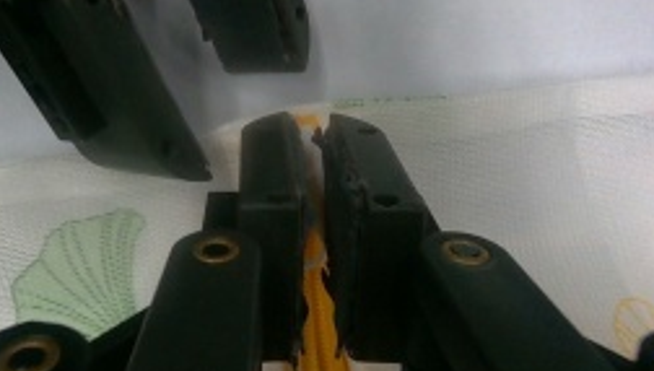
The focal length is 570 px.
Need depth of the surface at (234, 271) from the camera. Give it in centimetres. Its depth is about 6.7 centimetres.
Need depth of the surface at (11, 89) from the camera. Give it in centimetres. Its depth is about 13.1 centimetres.
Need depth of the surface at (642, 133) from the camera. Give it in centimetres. Its depth is about 15.4 centimetres.
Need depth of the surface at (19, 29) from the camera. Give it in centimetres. Its depth is about 8.1 centimetres.
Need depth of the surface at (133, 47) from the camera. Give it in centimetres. Its depth is about 9.0 centimetres.
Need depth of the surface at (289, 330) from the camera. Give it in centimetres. Its depth is about 7.9 centimetres.
